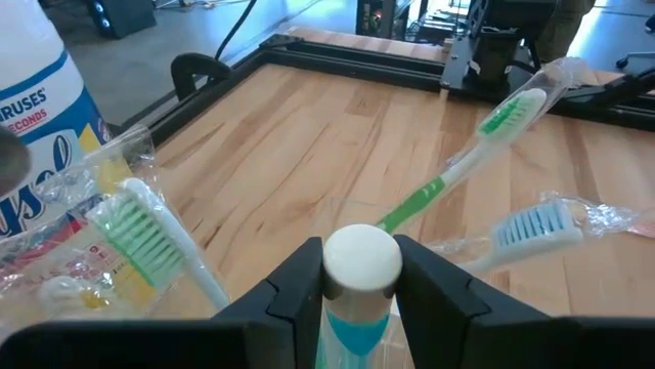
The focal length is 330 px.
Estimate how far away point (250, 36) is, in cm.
293.8
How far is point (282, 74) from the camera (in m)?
0.55
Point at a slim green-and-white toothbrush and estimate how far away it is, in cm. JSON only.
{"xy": [504, 126], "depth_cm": 15.3}
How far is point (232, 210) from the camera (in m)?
0.33
